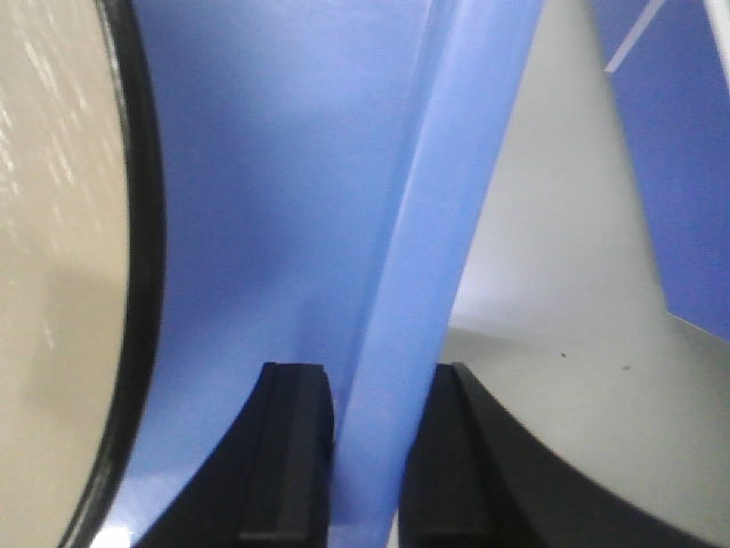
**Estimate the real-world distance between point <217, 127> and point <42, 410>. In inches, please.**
3.0

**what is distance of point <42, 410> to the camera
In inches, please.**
4.6

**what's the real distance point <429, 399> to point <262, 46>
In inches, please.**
3.7

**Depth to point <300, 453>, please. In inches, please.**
3.3

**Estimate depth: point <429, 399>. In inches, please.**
4.0

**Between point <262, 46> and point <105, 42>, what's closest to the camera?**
point <105, 42>

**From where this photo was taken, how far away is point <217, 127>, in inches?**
5.7

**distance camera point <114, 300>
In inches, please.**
4.4

